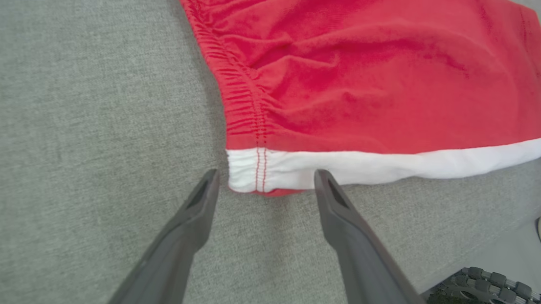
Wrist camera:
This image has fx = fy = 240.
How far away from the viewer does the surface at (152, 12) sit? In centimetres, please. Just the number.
12.8
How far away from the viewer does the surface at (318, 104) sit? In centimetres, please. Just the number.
12.7
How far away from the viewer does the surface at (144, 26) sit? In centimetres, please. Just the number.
12.5
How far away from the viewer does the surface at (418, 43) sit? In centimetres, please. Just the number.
15.4
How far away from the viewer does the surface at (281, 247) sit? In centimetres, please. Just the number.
12.0
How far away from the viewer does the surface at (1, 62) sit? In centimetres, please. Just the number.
10.4
